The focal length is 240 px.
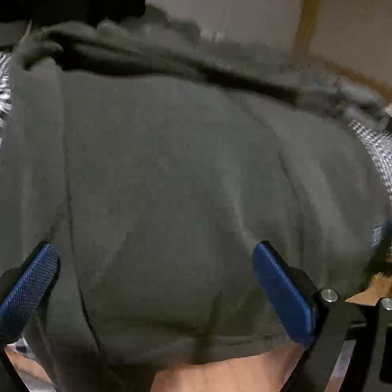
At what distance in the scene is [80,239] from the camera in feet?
0.38

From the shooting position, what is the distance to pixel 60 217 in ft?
0.38

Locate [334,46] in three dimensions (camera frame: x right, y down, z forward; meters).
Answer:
(0.980, -0.933, 1.177)

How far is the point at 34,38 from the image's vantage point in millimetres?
144

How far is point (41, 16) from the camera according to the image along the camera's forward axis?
321 millimetres

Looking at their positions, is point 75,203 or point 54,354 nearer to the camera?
point 54,354

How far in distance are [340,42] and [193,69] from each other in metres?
1.56

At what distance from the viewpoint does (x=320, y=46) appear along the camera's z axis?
4.168ft

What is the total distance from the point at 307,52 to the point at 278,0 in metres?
0.42

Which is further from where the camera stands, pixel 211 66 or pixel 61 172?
pixel 211 66

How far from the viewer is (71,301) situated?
0.324 ft

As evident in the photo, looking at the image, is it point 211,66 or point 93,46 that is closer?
point 93,46

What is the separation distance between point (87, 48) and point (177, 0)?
4.016ft

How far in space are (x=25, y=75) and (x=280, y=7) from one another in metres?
1.74

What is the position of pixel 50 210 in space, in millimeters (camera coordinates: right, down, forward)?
(-78, 9, 113)

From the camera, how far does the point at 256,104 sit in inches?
9.90

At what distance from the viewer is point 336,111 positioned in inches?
15.28
